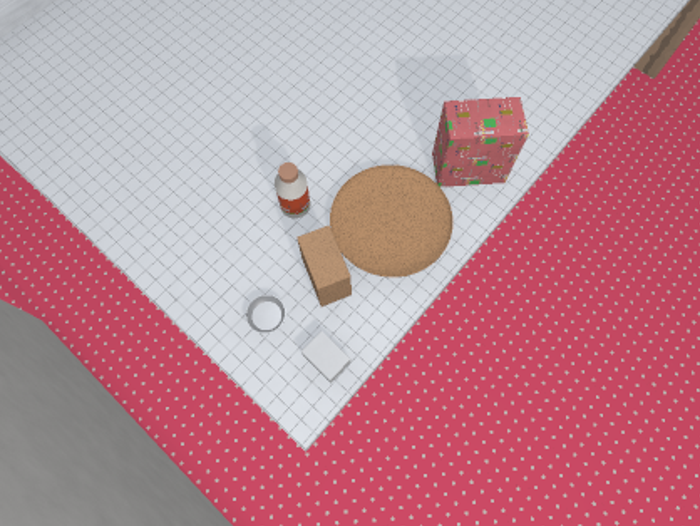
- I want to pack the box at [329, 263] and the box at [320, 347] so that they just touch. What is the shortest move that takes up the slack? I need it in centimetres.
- 4.3 cm.
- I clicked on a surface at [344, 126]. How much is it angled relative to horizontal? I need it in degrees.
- 0°.
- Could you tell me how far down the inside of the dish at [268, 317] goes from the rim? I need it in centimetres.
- 1.2 cm.
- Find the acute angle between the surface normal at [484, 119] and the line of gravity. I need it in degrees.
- 0°.
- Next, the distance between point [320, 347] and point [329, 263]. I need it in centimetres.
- 12.9 cm.
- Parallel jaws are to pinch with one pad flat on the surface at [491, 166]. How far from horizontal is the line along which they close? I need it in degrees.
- 0°.
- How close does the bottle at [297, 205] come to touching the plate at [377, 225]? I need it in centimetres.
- 3.8 cm.
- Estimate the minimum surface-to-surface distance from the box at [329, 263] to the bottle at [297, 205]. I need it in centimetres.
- 7.2 cm.
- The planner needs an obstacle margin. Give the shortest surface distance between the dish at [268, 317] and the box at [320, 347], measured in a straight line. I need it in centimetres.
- 5.2 cm.
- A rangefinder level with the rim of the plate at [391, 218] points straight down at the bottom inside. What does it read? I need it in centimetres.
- 1.8 cm.
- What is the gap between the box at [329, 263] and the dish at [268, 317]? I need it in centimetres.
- 5.3 cm.
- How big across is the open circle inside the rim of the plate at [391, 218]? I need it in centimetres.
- 20.4 cm.
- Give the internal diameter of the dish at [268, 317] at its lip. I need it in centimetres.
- 6.0 cm.
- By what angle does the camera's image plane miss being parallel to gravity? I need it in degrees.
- 70°.
